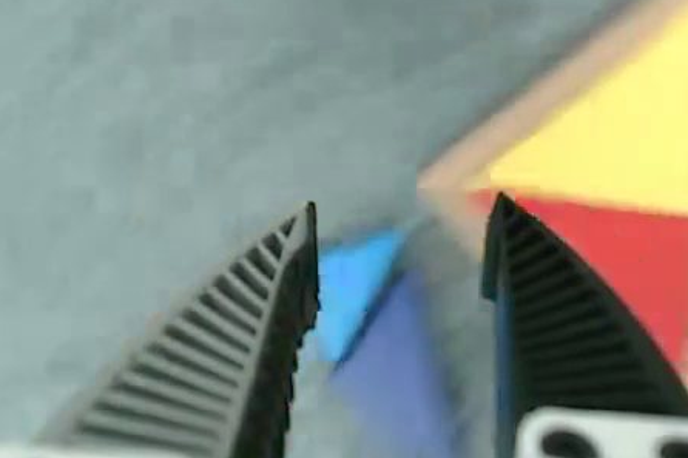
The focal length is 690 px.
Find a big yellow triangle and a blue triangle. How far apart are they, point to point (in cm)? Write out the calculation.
Big yellow triangle: pixel (636, 142), depth ≈ 20.1 cm
Blue triangle: pixel (389, 378), depth ≈ 20.6 cm
Difference across the image ≈ 9.9 cm
Depth difference = 20.6 − 20.1 = 0.5 cm
Total distance = √(difference across the image² + depth difference²) = √(9.9² + 0.5²) = 9.9 cm
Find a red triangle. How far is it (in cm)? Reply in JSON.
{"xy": [644, 253], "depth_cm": 20.0}
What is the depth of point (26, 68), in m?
0.222
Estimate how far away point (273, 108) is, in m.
0.217
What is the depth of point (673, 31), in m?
0.201
